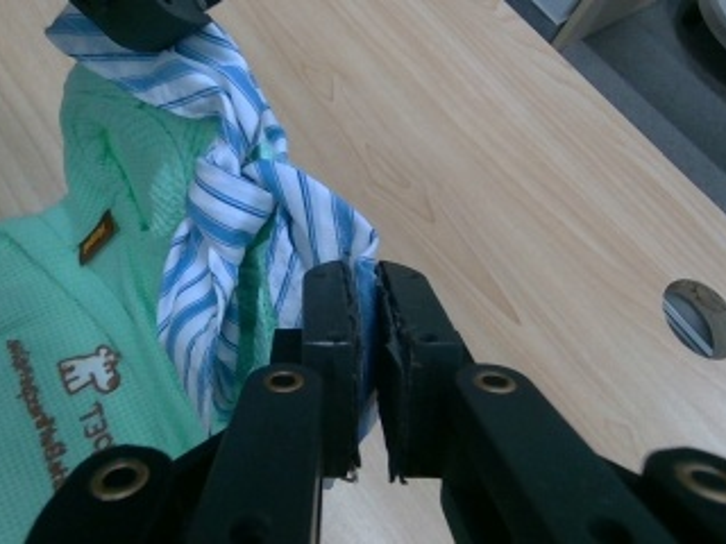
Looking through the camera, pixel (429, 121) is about 315 millimetres away.
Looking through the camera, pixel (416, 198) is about 286 millimetres away.
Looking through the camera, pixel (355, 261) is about 90 millimetres away.
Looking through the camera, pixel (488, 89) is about 341 millimetres away.
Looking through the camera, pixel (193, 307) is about 94 millimetres away.
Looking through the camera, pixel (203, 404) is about 94 millimetres away.
